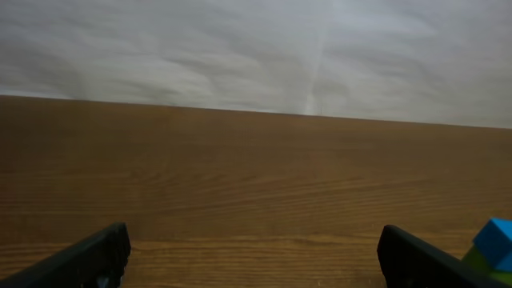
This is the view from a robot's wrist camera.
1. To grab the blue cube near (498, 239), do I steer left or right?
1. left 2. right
2. right
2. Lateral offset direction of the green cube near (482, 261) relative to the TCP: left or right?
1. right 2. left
1. right
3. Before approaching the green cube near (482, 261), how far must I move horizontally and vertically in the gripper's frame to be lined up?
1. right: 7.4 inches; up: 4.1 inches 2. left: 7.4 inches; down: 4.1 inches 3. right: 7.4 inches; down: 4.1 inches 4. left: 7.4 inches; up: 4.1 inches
3. right: 7.4 inches; down: 4.1 inches
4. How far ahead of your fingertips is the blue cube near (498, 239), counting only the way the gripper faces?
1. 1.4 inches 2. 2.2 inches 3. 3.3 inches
3. 3.3 inches
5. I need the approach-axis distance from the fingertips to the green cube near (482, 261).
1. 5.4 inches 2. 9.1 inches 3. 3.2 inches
3. 3.2 inches
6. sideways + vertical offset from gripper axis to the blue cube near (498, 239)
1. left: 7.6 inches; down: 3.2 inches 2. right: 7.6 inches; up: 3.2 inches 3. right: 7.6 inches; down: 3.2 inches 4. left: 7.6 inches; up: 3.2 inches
3. right: 7.6 inches; down: 3.2 inches
